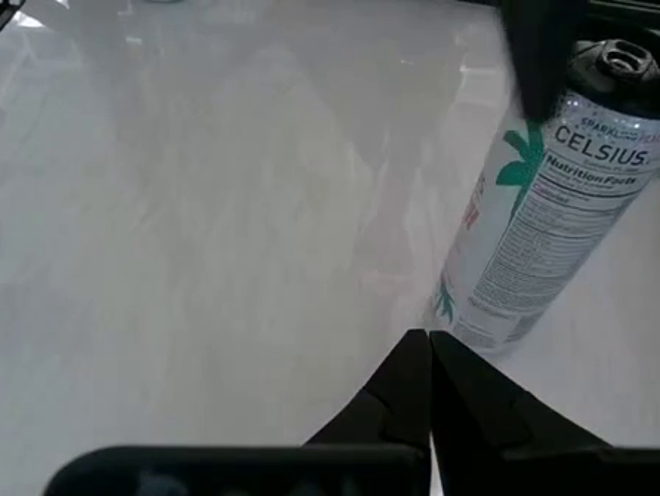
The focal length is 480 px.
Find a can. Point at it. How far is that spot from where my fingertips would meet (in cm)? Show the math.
Where the fingertips would meet: at (431, 350), depth ≈ 10.9 cm
Can: at (554, 193), depth ≈ 16.5 cm
Ahead = object depth - fingertip depth = 16.5 - 10.9 = 5.6 cm
Right of the fingertips ≈ 4.8 cm
Down from the fingertips ≈ -4.5 cm
Distance = sqrt(ahead^2 + right^2 + down^2) = sqrt(5.6^2 + 4.8^2 + (-4.5)^2) = 8.6 cm
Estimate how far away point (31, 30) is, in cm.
37.0
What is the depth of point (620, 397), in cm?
26.1
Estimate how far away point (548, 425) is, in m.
0.064
